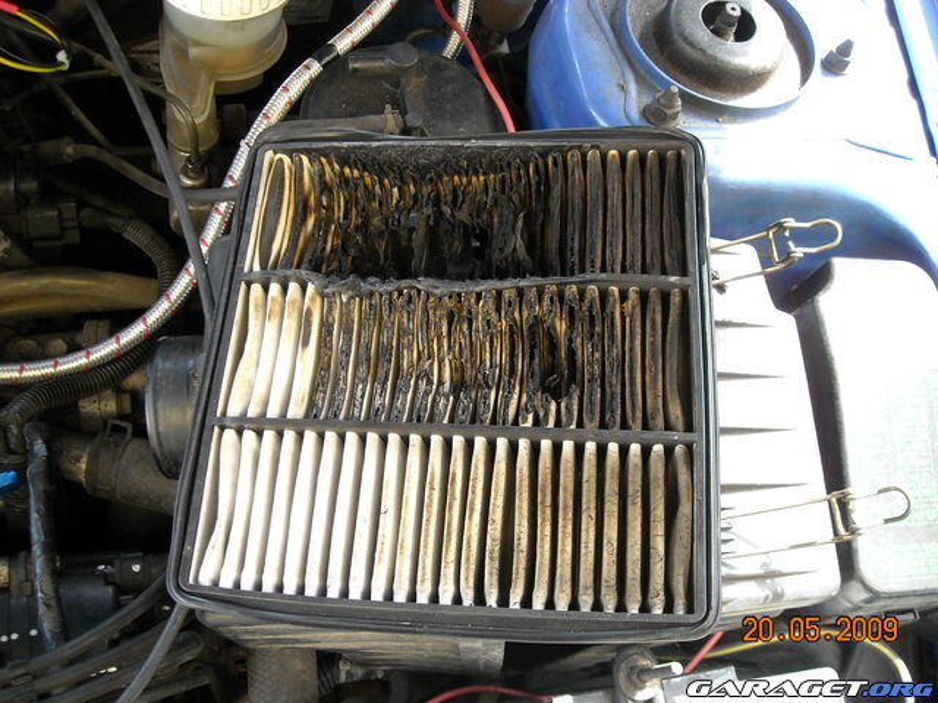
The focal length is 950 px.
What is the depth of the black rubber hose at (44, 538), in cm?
57.4
